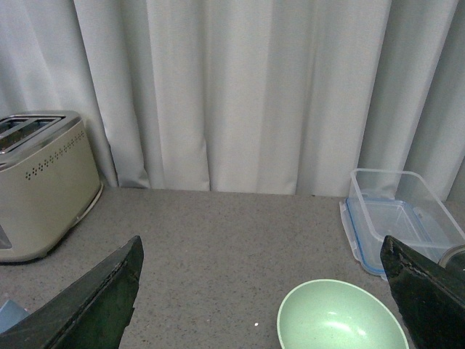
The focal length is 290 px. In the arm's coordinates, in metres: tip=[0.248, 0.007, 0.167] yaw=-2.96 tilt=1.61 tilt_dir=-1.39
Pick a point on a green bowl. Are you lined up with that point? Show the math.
Green bowl: at (338, 321)
Going straight down, the gripper lands: below the image
Error right in the image ≈ 0.118 m
Error up in the image ≈ 0.162 m
Image right, in the arm's axes = (cos(yaw), sin(yaw)) = (cos(-2.96), sin(-2.96)) = (-0.984, -0.181)
Image up, in the arm's axes = (-sin(yaw), cos(yaw)) = (0.181, -0.984)
Move = error right · image right + error up · image up = 0.118 · (-0.984, -0.181) + 0.162 · (0.181, -0.984) = (-0.087, -0.181) m
New position = tip + move = (0.248, 0.007) + (-0.087, -0.181) = (0.161, -0.174) m
Distance to move = √((-0.087)² + (-0.181)²) = 0.201 m
Lined up (within 0.02 m)? 0.201 ≥ 0.02, so no
